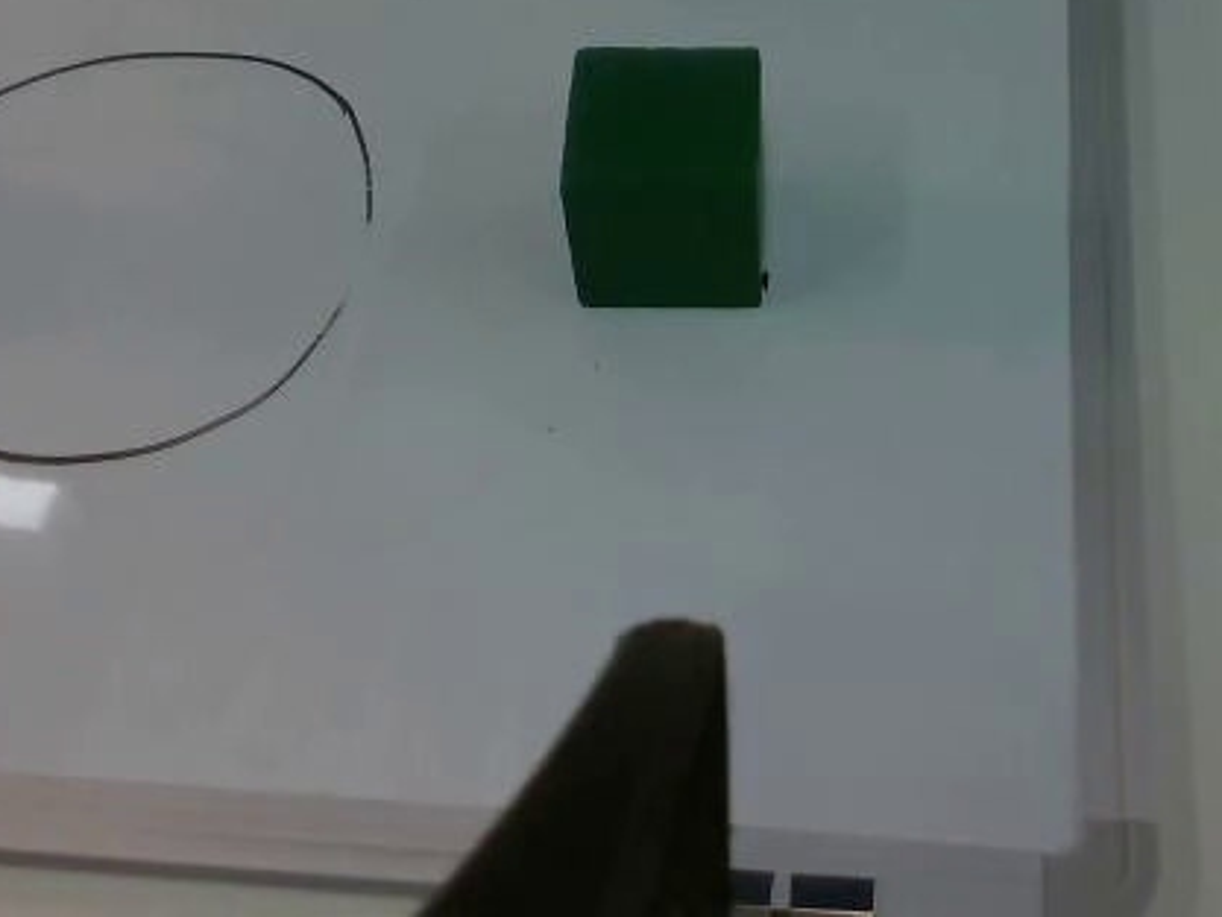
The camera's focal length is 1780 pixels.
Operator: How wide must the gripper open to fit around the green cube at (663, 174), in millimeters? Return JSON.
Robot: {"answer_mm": 49}
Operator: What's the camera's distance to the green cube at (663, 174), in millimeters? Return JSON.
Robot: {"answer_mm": 432}
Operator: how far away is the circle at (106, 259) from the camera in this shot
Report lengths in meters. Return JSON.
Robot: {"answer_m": 0.487}
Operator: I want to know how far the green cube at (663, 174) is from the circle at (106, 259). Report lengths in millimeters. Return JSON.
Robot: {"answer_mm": 166}
